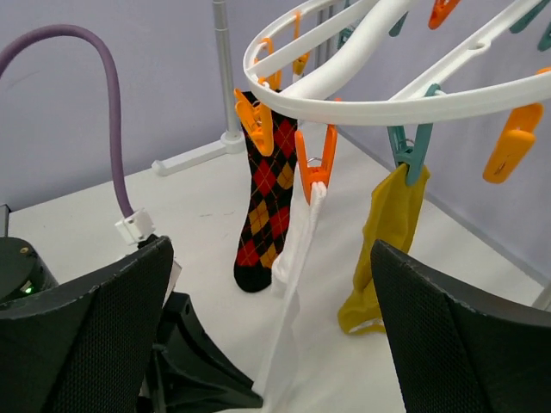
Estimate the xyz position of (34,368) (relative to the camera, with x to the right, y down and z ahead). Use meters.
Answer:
(-0.047, 0.032, 0.065)

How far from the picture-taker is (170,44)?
0.613m

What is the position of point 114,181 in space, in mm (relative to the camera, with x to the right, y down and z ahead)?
(-105, -16, 217)

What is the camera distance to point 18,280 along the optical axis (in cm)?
20.0

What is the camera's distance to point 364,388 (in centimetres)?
39.3

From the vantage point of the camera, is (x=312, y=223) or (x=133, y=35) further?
(x=133, y=35)

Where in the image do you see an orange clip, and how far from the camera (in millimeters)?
[315,170], 243 millimeters

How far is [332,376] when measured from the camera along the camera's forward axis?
404mm

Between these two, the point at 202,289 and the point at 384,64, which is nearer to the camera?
the point at 202,289

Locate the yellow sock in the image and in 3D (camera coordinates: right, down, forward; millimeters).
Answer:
[387, 233], at (94, 23, 285)

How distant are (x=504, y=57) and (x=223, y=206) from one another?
480mm

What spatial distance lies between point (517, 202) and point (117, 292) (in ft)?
1.847

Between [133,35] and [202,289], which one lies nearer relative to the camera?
[202,289]

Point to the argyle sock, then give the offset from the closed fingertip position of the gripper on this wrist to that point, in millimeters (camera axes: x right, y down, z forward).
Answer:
(268, 198), offset (-10, -29, 344)

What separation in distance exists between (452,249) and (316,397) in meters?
0.318

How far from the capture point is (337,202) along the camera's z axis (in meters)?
0.622

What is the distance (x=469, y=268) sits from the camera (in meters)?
0.510

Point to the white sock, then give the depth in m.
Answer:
[294, 248], 0.275 m

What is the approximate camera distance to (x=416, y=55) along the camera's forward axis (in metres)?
0.563

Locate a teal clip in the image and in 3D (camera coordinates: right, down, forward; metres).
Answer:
(412, 151), at (0.094, -0.038, 0.233)

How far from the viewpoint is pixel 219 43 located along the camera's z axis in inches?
23.42

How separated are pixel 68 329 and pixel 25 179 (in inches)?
27.94
